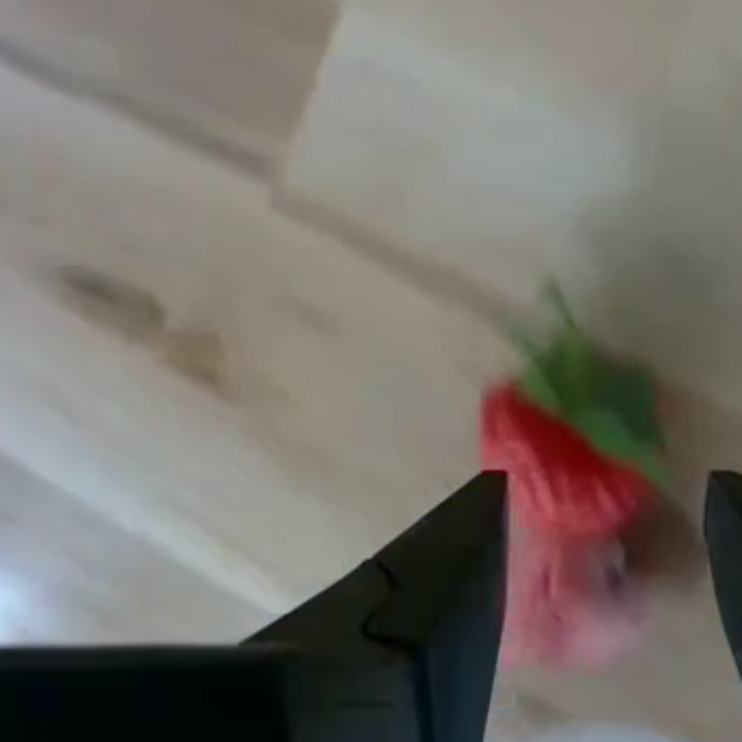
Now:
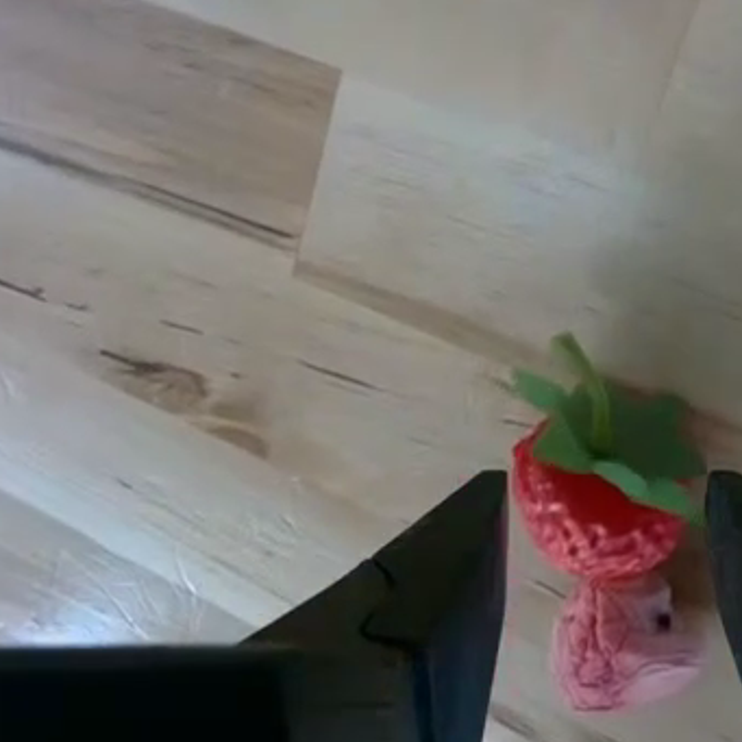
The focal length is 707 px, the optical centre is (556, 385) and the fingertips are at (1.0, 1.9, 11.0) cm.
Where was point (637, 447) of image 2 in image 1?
[608, 407]
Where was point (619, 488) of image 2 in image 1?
[586, 445]
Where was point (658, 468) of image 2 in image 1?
[627, 430]
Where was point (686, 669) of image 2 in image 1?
[631, 631]
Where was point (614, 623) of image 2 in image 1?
[566, 579]
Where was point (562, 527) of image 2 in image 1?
[526, 476]
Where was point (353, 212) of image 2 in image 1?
[341, 147]
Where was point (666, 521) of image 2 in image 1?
[630, 481]
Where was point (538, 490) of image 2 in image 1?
[506, 438]
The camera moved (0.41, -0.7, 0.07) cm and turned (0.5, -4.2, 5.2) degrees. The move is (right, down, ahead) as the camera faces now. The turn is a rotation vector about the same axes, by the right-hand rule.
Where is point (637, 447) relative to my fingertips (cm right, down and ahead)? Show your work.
Match in image 1: (608, 407)
Lens distortion: small
Corrected for the turn = (608, 407) rotated by (-0.5, 4.2, -5.2) degrees = (663, 406)
Parallax in y = 406 - 447 = -41 px
Pixels from centre = 406 - 385 = 21 px
Depth = (focal length × move down - pixels from centre × move ahead) / parallax = (707 × (-0.7) - 21 × 0.07) / (-41) = (-494.9 - 1.47) / (-41) = -496.37 / (-41) = 12.1 cm
Right of the camera = (x - centre x) × depth / focal length = (637 - 556) × 12.1 / 707 = 1.4 cm
Down from the camera = (y - centre y) × depth / focal length = (447 - 385) × 12.1 / 707 = 1.1 cm
Offset = (right, down, depth) - fingertips = (1.4, 1.1, 12.1) - (1.0, 1.9, 11.0) = (0.4, -0.8, 1.1) cm
Between the fingers? maybe
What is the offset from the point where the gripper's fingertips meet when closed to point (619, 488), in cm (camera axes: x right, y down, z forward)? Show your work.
Match in image 1: (586, 445)
Lens distortion: small
Corrected for the turn = (586, 445) rotated by (-0.5, 4.2, -5.2) degrees = (644, 446)
Parallax in y = 446 - 488 = -42 px
Pixels from centre = 446 - 385 = 61 px
Depth = (focal length × move down - pixels from centre × move ahead) / parallax = (707 × (-0.7) - 61 × 0.07) / (-42) = (-494.9 - 4.27) / (-42) = -499.17 / (-42) = 11.9 cm
Right of the camera = (x - centre x) × depth / focal length = (619 - 556) × 11.9 / 707 = 1.1 cm
Down from the camera = (y - centre y) × depth / focal length = (488 - 385) × 11.9 / 707 = 1.7 cm
Offset = (right, down, depth) - fingertips = (1.1, 1.7, 11.9) - (1.0, 1.9, 11.0) = (0.1, -0.2, 0.9) cm
Between the fingers? maybe
